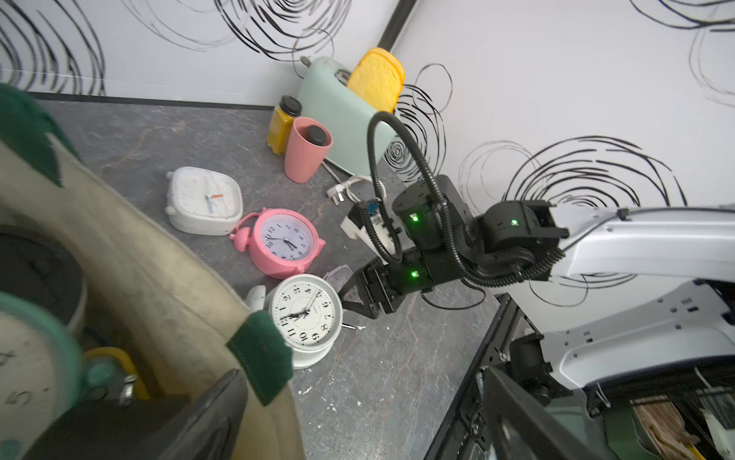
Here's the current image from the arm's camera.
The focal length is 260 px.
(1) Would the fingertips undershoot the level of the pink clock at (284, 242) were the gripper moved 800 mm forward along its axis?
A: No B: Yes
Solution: A: No
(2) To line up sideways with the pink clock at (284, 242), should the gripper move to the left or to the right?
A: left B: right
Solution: A: left
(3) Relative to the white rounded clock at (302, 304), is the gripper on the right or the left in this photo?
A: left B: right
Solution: B: right
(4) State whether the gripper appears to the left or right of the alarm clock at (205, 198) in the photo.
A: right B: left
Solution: A: right
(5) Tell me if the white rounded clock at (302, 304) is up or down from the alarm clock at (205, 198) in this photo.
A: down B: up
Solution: A: down
